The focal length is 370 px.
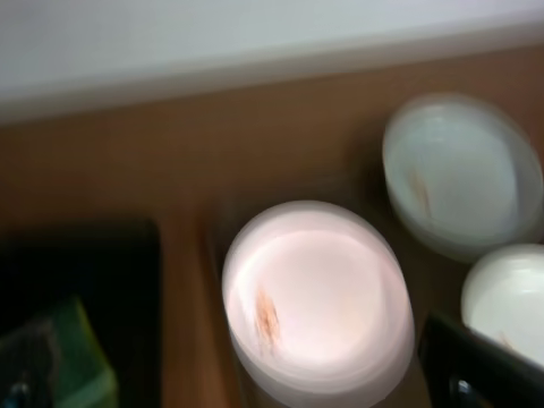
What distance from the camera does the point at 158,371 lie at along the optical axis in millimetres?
358

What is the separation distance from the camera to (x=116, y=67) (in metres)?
0.535

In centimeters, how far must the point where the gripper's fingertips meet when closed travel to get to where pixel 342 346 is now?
31.5

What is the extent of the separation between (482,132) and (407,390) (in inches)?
13.18

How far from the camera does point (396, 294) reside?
0.396m

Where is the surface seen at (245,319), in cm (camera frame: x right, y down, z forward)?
(-2.8, 12.0, 38.3)

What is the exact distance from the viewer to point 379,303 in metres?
0.402

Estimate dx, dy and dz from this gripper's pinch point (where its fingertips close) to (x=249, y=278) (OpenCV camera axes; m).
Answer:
(-0.016, 0.048, 0.309)

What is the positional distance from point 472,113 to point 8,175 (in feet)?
2.034

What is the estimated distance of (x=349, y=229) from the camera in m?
0.428

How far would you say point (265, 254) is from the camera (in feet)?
1.367

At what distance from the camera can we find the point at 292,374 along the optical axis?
35.8 centimetres

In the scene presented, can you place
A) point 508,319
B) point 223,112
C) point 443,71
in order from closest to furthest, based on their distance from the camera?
point 508,319, point 223,112, point 443,71

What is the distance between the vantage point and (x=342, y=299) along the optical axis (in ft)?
1.319

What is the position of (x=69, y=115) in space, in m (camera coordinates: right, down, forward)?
(-0.301, -0.133, 0.523)

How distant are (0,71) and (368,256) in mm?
561

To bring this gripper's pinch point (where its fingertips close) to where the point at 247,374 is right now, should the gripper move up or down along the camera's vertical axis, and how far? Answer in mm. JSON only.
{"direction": "down", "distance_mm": 135}

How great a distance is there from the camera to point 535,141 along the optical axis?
52.9cm

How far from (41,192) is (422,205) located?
479 millimetres

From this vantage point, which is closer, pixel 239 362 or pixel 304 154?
pixel 239 362

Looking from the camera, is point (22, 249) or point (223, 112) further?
point (223, 112)

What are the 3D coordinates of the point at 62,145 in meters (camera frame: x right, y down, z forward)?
(-0.295, -0.082, 0.495)

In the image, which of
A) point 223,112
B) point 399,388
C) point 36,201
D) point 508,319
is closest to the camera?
point 399,388

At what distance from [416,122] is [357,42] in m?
0.200

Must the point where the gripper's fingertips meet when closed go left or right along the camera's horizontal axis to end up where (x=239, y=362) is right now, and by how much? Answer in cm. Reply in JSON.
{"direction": "left", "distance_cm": 2.4}

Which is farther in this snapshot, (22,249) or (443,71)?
(443,71)

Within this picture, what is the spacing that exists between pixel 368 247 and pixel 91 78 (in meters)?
0.470
